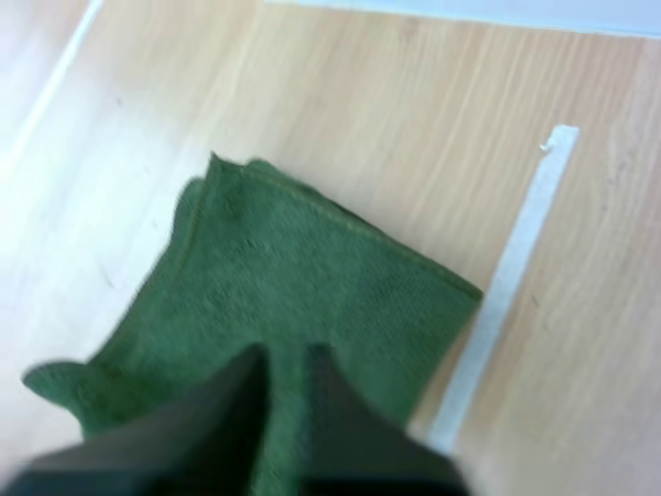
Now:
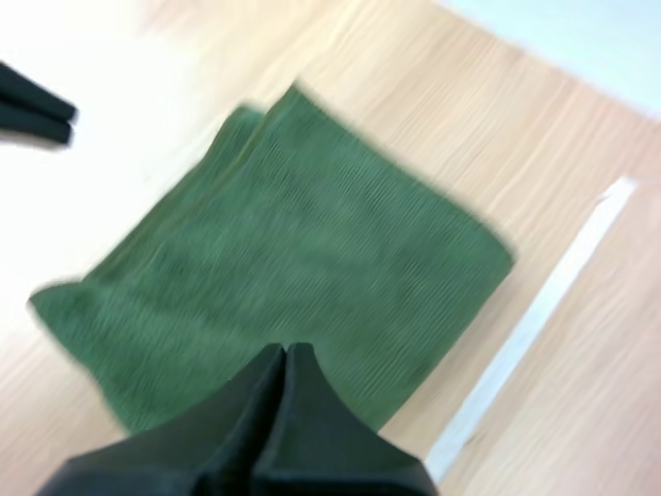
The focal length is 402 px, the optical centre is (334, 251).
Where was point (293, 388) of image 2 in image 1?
on the gripper
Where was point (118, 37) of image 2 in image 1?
[67, 200]
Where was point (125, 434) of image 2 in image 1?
out of view
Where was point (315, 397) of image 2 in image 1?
on the gripper
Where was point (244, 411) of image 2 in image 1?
on the gripper
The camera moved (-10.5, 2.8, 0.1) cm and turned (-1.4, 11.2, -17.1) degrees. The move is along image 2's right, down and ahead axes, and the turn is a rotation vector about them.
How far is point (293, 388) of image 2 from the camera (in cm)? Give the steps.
Same point in image 1: it moves with the camera, so can't triangulate
Estimated depth ≈ 8.6 cm
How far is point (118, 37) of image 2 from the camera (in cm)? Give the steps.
Same point in image 1: (67, 200)
Lens distortion: small
Without the rotation = (67, 200) rotated by (1.4, -11.2, 17.1) degrees = (-31, 78)
Disparity in x = -31 − 118 = -149 px
Pixels from centre = -31 − 334 = -365 px
Depth = (focal length × move right − pixels from centre × move ahead) ÷ disparity = (402 × (-10.5) − (-365) × 0.1) ÷ (-149) = (-4221 − (-36.5)) ÷ (-149) = -4184.5 ÷ (-149) = 28.1 cm
